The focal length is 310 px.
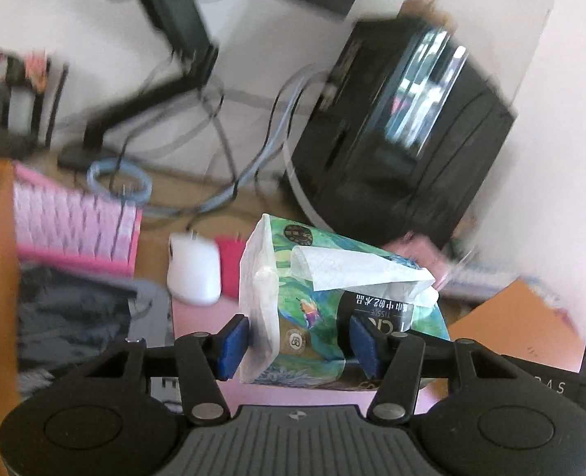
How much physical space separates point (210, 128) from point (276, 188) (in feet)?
0.592

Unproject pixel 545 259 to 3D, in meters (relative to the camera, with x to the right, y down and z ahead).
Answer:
(0.683, 0.051, 0.616)

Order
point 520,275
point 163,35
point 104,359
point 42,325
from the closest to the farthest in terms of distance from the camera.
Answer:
point 104,359
point 42,325
point 163,35
point 520,275

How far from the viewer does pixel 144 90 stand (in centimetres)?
43.4

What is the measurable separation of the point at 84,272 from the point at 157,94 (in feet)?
1.090

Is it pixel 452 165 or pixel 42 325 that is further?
pixel 452 165

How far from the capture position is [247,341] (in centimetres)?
13.5

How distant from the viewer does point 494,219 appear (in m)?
0.771

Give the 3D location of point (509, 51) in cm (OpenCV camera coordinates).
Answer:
(64.7, -57.3, 61.6)

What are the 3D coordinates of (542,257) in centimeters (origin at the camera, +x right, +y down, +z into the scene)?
(67.8, 4.6, 62.4)

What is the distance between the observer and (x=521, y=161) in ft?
2.317

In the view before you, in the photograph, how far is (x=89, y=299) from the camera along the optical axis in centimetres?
23.6

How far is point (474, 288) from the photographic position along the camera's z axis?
1.842ft

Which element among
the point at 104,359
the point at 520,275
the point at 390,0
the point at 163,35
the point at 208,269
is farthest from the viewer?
the point at 520,275

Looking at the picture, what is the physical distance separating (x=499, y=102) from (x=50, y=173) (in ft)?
2.767

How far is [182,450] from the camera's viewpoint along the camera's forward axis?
4.6cm

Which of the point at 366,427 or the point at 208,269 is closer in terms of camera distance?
the point at 366,427

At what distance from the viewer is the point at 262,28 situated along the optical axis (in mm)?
452

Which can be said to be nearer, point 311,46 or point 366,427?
point 366,427

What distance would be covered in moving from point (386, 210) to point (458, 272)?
235mm

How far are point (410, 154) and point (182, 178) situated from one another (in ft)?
1.368

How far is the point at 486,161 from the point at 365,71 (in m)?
0.341

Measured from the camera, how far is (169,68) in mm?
436
